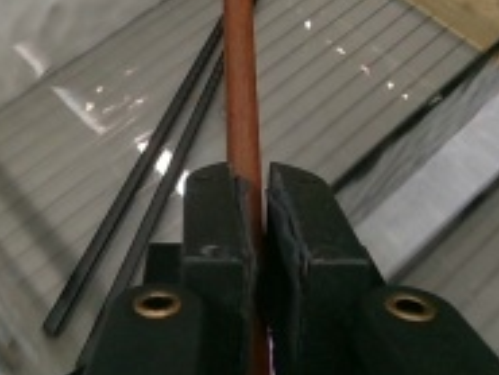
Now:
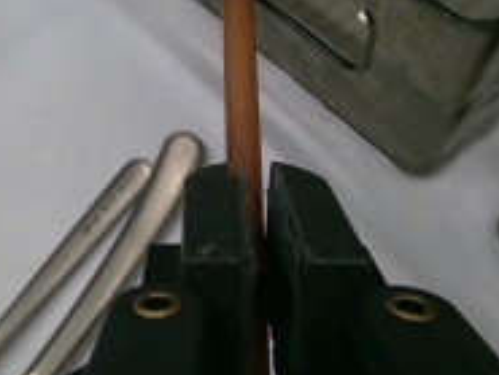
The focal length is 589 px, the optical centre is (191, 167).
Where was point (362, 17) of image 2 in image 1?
out of view
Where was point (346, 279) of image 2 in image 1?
on the gripper
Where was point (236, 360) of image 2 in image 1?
on the gripper
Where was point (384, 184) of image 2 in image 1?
out of view
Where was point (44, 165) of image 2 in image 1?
out of view
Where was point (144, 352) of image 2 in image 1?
on the gripper
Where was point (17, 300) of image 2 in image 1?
out of view
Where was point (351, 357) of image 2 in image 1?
on the gripper
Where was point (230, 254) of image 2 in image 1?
on the gripper
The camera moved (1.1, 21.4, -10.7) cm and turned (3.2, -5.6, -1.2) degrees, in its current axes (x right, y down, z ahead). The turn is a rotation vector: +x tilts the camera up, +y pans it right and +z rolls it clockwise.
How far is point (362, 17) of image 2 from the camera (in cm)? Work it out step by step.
In image 1: out of view, so can't triangulate
Estimated depth ≈ 18.7 cm
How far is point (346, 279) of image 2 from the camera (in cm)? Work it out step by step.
In image 1: it moves with the camera, so can't triangulate
Estimated depth ≈ 7.2 cm
